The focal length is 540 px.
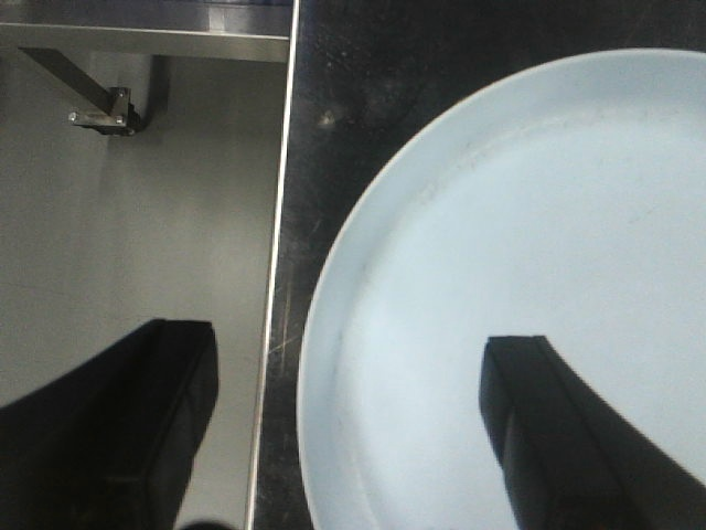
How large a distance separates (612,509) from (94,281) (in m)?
1.06

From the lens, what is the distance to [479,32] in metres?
0.17

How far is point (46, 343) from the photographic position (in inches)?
39.20

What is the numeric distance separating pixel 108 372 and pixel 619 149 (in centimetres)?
15.0

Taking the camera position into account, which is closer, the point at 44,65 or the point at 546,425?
the point at 546,425

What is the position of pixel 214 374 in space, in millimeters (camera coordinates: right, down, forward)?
(-26, 28, 114)

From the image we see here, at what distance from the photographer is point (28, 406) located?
0.08 m

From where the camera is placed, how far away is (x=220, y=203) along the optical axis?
3.370 ft

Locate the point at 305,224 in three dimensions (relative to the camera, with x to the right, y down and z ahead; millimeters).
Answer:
(-11, -4, 167)

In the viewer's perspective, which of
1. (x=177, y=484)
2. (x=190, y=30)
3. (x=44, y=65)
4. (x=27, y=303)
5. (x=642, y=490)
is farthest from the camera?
(x=27, y=303)

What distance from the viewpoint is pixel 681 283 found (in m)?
0.16

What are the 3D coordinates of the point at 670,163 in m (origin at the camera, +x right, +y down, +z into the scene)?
(0.098, -0.022, 0.163)

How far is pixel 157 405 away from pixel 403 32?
0.14 m

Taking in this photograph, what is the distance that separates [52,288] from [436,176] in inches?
40.27

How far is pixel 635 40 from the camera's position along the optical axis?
0.17 meters

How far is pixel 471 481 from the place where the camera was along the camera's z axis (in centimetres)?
15.2

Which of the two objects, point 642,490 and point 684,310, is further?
point 684,310

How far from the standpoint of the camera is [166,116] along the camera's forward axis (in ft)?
3.50

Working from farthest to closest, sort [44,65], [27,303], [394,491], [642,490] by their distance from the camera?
1. [27,303]
2. [44,65]
3. [394,491]
4. [642,490]

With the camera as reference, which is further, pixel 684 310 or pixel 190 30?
pixel 190 30

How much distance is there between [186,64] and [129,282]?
1.434ft

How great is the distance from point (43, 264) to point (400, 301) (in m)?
1.03

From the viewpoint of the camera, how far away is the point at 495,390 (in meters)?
0.10
